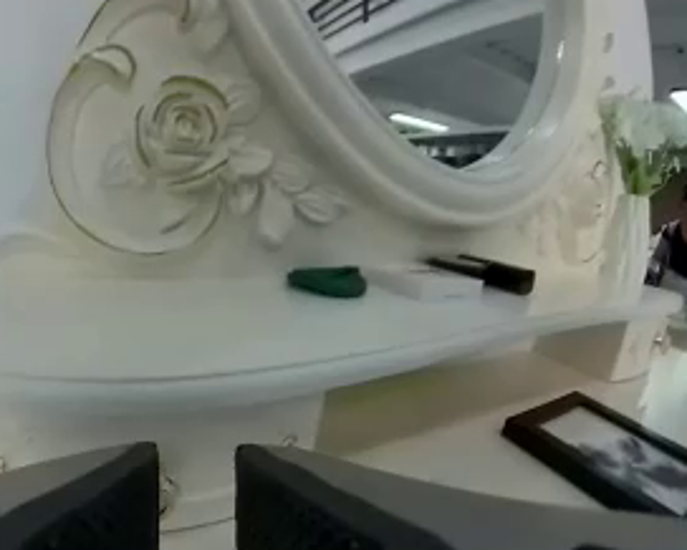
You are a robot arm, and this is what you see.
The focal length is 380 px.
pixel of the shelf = (188, 336)
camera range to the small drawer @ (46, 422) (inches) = 4.2
